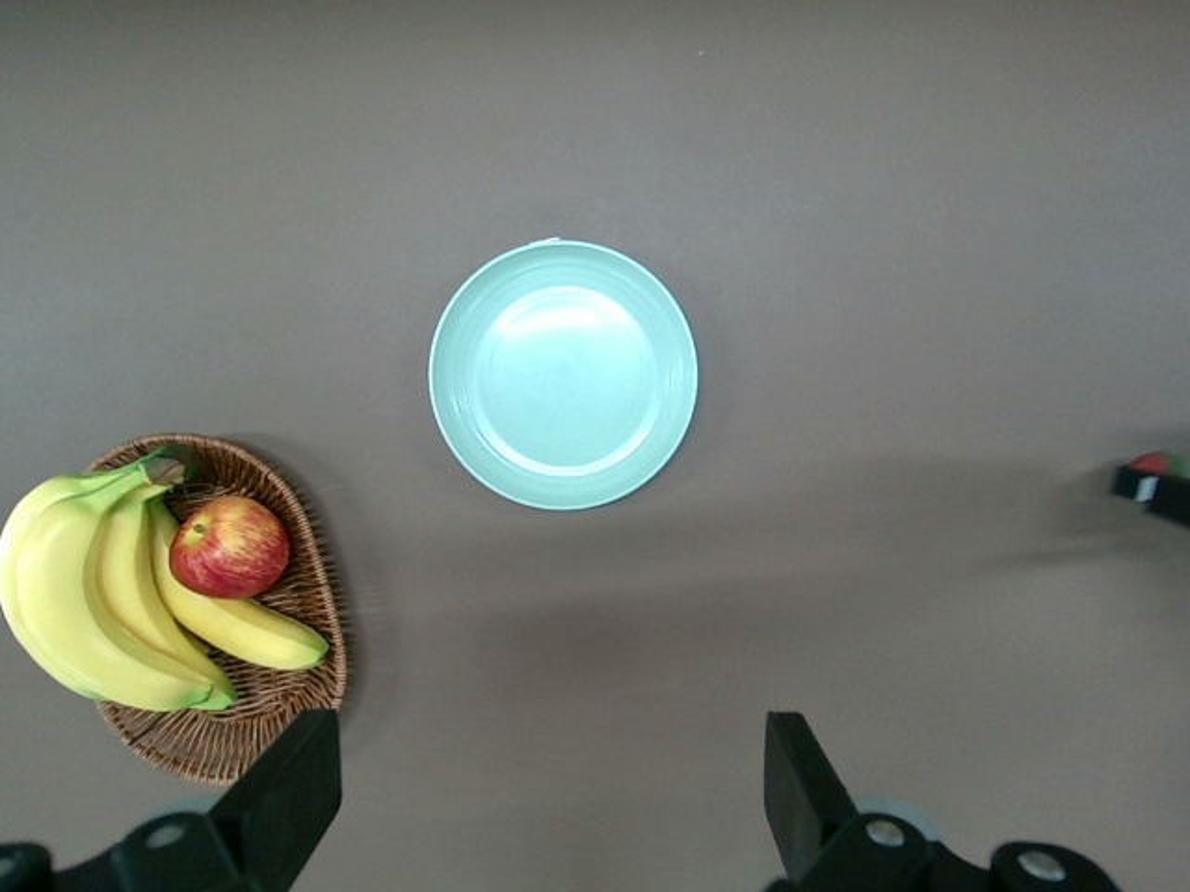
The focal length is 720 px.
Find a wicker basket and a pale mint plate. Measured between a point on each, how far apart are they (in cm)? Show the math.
Wicker basket: at (279, 707), depth ≈ 58.0 cm
Pale mint plate: at (564, 374), depth ≈ 54.7 cm
Gap in the image plane ≈ 35.3 cm
Depth gap = 58.0 - 54.7 = 3.3 cm
Distance = √(gap in the image plane² + depth gap²) = √(35.3² + 3.3²) = 35.5 cm
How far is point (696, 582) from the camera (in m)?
0.567
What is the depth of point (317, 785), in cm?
13.8
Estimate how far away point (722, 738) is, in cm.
58.0
